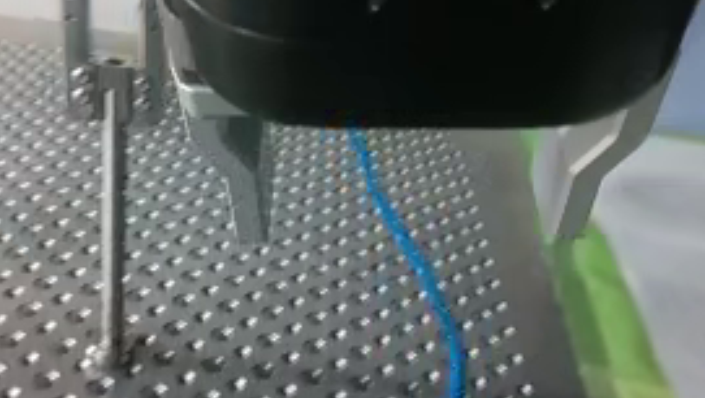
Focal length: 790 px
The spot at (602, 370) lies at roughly 0.358 metres from the camera.
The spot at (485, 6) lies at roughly 0.082 metres from the camera.
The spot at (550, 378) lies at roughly 0.347 metres from the camera.
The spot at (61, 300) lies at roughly 0.343 metres from the camera.
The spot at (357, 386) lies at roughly 0.324 metres from the camera.
